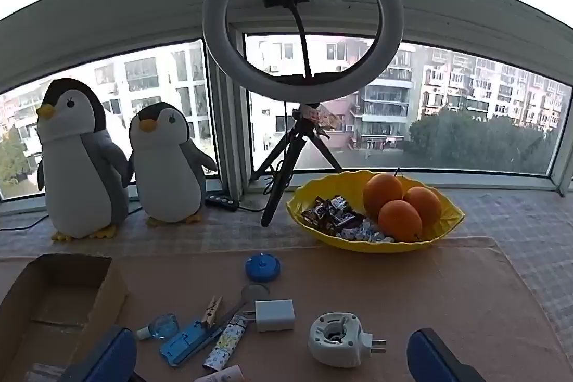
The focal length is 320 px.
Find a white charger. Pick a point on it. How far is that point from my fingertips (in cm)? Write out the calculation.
Where the fingertips would meet: at (273, 324), depth ≈ 12.9 cm
White charger: at (276, 316), depth ≈ 37.6 cm
Ahead = object depth - fingertip depth = 37.6 - 12.9 = 24.7 cm
Right of the fingertips ≈ 0.5 cm
Down from the fingertips ≈ 6.0 cm
Distance = sqrt(ahead^2 + right^2 + down^2) = sqrt(24.7^2 + 0.5^2 + 6.0^2) = 25.4 cm
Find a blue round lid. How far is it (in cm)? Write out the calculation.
Position in the image: (263, 267)
Opposite edges: (244, 268), (281, 268)
Size in the image = 281 - 244 = 37 px
Physical size ≈ 5.2 cm
Distance from the camera = focal length * physical size / size in the image = 320 * 5.2 / 37 = 45.0 cm
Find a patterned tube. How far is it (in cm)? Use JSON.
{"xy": [225, 342], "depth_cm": 36.3}
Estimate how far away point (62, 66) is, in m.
0.449
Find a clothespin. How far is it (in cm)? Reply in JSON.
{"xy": [212, 310], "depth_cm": 39.2}
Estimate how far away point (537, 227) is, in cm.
53.0
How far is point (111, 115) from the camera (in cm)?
55.0
